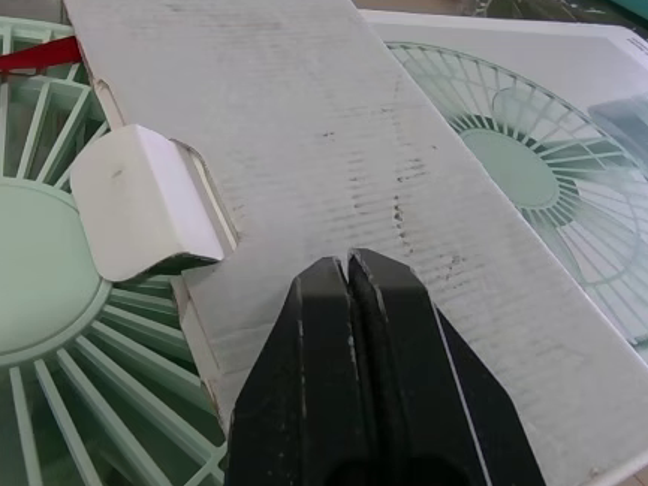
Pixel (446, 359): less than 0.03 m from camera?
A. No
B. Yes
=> A
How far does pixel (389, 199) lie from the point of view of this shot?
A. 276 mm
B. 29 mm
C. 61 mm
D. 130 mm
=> D
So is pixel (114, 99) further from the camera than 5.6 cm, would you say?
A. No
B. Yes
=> B
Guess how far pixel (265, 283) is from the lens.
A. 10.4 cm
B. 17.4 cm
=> A
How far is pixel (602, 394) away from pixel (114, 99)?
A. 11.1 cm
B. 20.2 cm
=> A
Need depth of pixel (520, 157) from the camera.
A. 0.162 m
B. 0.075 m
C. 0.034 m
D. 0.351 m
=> A
